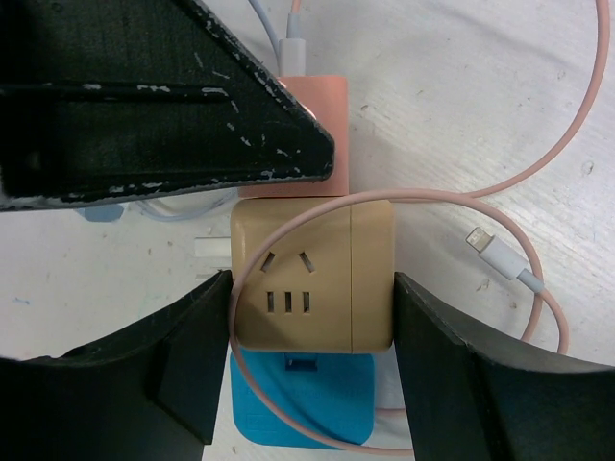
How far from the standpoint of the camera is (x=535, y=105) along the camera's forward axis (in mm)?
162

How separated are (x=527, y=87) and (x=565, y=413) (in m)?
0.155

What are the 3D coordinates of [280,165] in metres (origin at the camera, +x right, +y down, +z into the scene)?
(-0.010, -0.020, 0.106)

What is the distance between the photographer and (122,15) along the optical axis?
0.271 feet

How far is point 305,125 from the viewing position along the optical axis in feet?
0.347

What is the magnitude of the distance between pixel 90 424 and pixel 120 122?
0.064 metres

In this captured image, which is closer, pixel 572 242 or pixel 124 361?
pixel 124 361

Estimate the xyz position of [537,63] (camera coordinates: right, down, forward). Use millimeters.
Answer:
(97, -75, 162)

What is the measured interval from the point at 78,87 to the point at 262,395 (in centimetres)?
12.4

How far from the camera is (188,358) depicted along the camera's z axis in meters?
0.094

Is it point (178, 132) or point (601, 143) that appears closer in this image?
point (178, 132)

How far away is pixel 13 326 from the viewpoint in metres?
0.264

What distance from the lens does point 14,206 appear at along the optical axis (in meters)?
0.077

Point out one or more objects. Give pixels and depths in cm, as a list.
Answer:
- tan cube socket (312, 278): 12.8 cm
- blue plug (302, 398): 15.8 cm

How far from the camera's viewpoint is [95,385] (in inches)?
2.14

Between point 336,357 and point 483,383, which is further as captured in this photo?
point 336,357

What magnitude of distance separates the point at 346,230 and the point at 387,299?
2.8 cm

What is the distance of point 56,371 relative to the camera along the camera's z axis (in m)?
0.046
